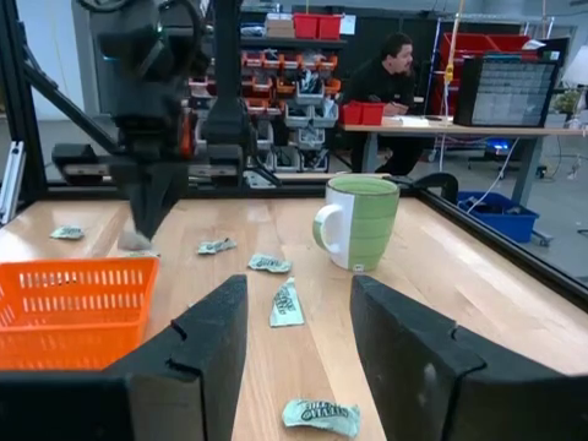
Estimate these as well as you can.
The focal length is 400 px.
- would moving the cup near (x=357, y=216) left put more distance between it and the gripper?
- nope
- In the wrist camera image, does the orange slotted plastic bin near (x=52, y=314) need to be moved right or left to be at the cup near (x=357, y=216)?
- right
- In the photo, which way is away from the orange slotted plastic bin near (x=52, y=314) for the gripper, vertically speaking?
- up
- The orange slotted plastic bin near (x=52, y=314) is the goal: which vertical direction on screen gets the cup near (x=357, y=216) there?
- down
